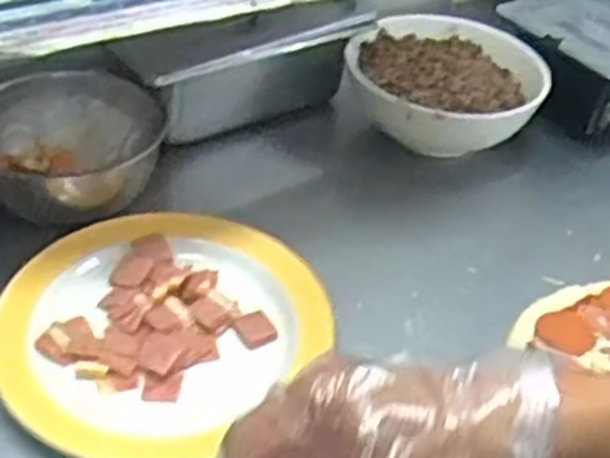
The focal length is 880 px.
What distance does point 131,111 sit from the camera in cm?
79.8

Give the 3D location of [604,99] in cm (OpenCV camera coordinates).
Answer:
(30.9, -13.3, 89.8)

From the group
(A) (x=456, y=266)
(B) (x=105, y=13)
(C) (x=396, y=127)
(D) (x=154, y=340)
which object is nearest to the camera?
(B) (x=105, y=13)

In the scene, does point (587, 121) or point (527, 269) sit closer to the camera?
point (527, 269)

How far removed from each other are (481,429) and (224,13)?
37.5 cm

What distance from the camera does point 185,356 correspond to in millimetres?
641

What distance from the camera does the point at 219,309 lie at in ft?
2.226

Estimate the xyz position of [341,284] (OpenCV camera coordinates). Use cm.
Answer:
(3.0, 4.6, 74.3)

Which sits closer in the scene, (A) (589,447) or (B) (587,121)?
(A) (589,447)

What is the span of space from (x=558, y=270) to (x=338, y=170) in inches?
9.07

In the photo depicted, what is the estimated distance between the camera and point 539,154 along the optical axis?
2.889 ft

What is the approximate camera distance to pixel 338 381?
35.2 centimetres

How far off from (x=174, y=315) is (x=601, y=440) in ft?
1.281

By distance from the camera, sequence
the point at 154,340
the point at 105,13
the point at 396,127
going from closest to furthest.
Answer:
the point at 105,13
the point at 154,340
the point at 396,127

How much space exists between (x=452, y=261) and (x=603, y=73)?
28.2cm

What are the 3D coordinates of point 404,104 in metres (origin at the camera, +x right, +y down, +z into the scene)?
(0.091, -0.114, 0.801)

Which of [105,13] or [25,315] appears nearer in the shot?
[105,13]

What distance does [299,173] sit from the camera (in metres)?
0.968

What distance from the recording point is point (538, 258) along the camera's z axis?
2.551ft

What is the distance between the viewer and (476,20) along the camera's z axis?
948 millimetres

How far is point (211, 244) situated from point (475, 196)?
256 mm

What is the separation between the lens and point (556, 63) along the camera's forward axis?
0.895m

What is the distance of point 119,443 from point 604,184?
1.772 ft
